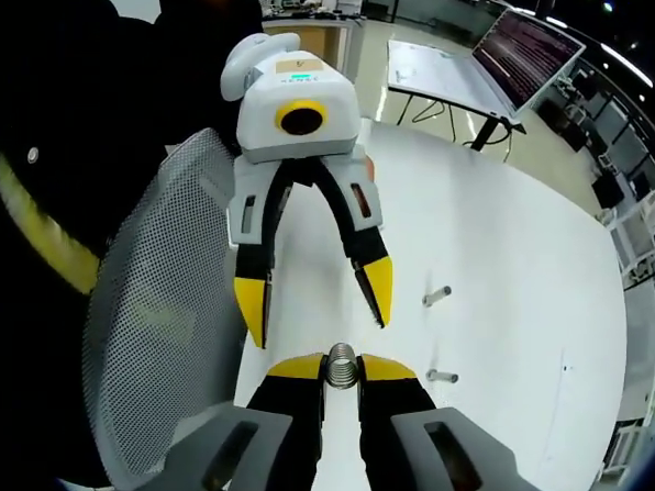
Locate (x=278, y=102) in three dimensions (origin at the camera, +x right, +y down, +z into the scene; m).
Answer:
(-0.025, -0.071, 0.099)

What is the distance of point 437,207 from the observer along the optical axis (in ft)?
1.19

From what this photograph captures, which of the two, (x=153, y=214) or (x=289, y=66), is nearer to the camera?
(x=289, y=66)

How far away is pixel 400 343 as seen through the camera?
10.50 inches

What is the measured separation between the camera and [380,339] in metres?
0.27

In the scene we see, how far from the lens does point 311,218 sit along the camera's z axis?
0.34 meters

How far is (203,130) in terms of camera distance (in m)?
0.20

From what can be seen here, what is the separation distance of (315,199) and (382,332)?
21.9 centimetres

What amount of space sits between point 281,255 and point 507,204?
0.45 metres

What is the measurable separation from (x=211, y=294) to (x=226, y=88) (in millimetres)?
223

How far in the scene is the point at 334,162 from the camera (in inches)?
6.20

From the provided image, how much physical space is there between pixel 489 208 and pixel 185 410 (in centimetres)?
58.5

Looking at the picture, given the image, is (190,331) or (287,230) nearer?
(190,331)

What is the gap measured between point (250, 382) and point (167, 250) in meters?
0.18

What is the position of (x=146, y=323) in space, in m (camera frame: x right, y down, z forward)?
(-0.179, 0.074, 0.168)

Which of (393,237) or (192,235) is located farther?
(393,237)

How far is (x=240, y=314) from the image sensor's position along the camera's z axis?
0.979 ft

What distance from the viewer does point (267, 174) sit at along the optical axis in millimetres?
151

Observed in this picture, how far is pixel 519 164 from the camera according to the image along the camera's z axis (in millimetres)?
1687

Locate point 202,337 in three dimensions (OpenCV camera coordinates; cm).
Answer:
(-15.0, 10.8, 23.4)

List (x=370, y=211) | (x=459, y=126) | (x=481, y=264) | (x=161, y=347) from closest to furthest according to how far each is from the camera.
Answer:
(x=370, y=211), (x=161, y=347), (x=481, y=264), (x=459, y=126)

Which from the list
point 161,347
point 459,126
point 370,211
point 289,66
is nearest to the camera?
point 289,66

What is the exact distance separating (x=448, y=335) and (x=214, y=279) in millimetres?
312
